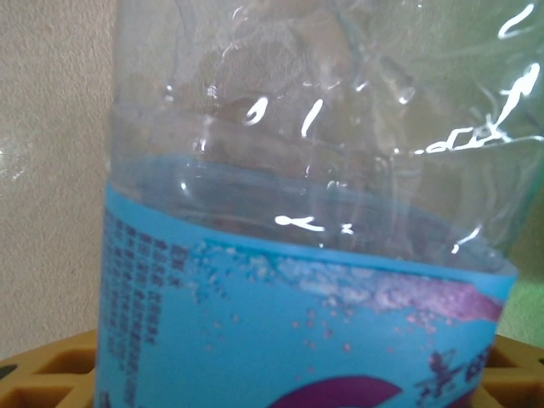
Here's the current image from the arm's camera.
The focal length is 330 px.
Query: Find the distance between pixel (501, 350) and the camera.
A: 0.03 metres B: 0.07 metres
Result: B: 0.07 metres
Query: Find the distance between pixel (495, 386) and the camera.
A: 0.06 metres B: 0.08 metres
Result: A: 0.06 metres
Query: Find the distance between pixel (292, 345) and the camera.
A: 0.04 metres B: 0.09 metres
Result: A: 0.04 metres
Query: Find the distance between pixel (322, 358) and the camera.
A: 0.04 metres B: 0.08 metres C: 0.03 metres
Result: A: 0.04 metres
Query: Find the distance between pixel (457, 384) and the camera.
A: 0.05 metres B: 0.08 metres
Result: A: 0.05 metres
